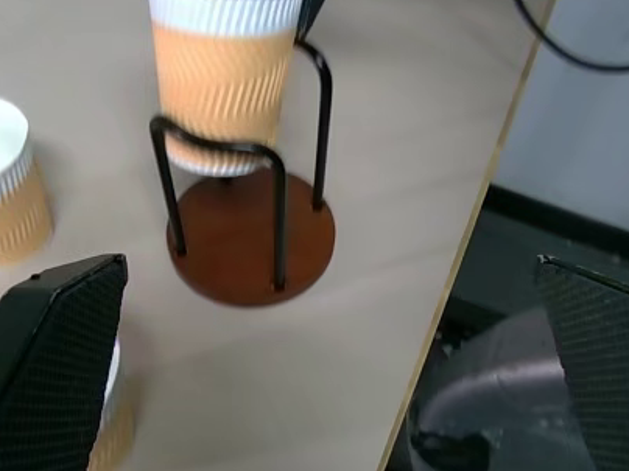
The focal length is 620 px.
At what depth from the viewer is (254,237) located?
0.38 metres

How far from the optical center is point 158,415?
0.32 m

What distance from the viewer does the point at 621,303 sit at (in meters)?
0.08

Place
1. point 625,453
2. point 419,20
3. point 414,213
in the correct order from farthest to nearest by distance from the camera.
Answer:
point 419,20
point 414,213
point 625,453

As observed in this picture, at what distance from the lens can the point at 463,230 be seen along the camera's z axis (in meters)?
0.40

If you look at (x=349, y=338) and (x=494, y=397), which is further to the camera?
(x=494, y=397)

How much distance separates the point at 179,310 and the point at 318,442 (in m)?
0.11

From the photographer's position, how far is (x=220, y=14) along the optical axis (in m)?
0.24

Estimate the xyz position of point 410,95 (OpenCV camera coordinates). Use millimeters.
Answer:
(71, -105, 465)

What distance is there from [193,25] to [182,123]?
1.95 inches

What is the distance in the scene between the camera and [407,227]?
396 mm

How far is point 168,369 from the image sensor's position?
33.5 cm

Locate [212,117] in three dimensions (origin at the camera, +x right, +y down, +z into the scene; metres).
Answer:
(-0.047, -0.054, 0.278)

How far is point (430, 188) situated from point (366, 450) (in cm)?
17.9

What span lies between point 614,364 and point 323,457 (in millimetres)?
249

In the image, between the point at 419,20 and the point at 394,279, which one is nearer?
the point at 394,279

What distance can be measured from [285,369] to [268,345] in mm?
17

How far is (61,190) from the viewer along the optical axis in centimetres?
40.2

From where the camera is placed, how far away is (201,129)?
28.2 centimetres

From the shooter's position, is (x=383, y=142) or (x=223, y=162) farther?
(x=383, y=142)

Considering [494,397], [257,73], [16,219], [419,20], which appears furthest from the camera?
[494,397]

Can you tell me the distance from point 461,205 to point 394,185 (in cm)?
4.5

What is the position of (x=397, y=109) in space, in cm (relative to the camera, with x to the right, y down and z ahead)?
(6.0, -9.3, 45.6)
